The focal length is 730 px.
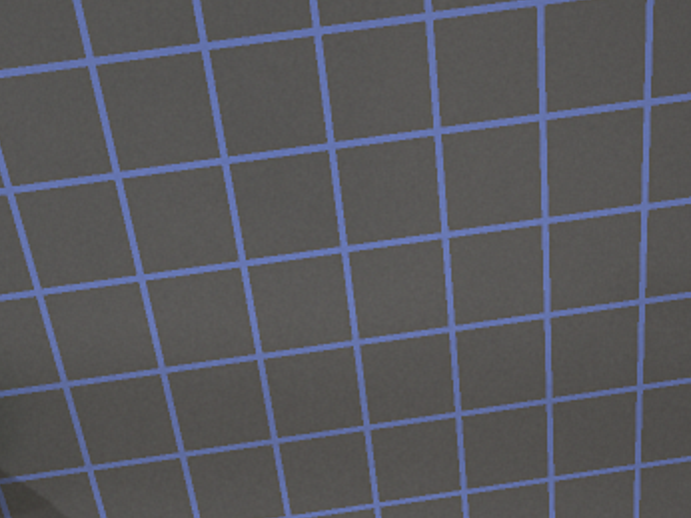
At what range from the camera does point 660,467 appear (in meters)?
0.239

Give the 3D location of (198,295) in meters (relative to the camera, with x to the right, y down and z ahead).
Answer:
(-0.042, 0.011, 0.210)

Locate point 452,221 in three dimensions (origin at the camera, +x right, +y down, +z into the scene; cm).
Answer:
(3.0, -1.0, 21.0)

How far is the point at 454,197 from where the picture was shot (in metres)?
0.208

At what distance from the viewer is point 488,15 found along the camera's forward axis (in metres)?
0.196

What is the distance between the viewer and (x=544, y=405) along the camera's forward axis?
22.9cm

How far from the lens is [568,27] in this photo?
0.651ft

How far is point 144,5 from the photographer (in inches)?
7.42

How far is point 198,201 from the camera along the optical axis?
0.665 feet

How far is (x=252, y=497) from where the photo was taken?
0.754ft

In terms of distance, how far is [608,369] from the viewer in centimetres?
22.7

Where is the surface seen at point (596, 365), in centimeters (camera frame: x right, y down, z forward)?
(7.8, 3.3, 22.7)
